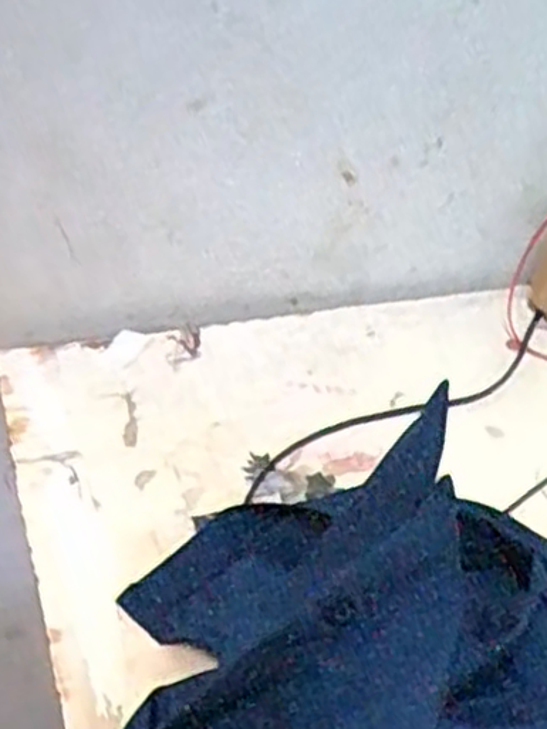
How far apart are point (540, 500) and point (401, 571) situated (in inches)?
7.59

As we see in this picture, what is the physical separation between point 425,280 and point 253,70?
0.613ft

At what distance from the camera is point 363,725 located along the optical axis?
0.317m

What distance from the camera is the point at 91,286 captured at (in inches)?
24.30

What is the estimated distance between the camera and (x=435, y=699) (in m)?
0.328

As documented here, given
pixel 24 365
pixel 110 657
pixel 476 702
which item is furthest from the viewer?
pixel 24 365

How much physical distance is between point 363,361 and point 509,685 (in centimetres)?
30.0

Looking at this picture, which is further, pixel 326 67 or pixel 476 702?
pixel 326 67

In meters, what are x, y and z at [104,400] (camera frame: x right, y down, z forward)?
(-0.098, 0.022, 0.574)

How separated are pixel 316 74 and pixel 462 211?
13.4 cm

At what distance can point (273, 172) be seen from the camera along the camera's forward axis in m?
0.605

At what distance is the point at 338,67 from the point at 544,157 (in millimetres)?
159

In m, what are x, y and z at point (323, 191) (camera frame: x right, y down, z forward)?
(0.032, -0.104, 0.614)

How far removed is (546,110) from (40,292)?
0.336 metres

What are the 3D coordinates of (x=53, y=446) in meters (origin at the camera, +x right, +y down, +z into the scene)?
(-0.121, 0.047, 0.542)

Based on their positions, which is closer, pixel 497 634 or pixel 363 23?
pixel 497 634

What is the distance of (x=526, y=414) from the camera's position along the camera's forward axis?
58.4cm

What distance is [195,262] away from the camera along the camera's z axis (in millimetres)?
635

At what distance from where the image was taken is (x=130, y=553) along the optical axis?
48.9 centimetres

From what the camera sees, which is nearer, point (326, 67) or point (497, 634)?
point (497, 634)

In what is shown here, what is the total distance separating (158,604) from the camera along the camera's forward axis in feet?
1.486

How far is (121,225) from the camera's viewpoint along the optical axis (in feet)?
1.980

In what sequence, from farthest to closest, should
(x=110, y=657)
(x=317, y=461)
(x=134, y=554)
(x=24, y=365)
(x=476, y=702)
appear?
(x=24, y=365)
(x=317, y=461)
(x=134, y=554)
(x=110, y=657)
(x=476, y=702)
